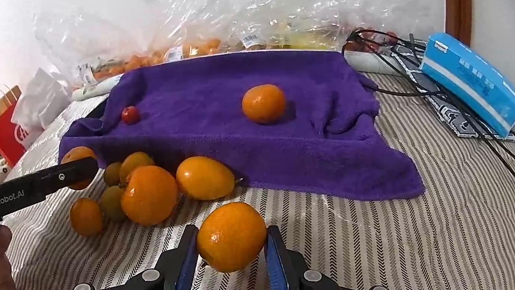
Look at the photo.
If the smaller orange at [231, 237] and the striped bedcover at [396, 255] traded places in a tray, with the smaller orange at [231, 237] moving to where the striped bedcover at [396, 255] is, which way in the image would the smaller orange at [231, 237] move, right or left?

Right.

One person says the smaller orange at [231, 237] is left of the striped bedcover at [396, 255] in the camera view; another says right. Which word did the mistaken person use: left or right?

Right.

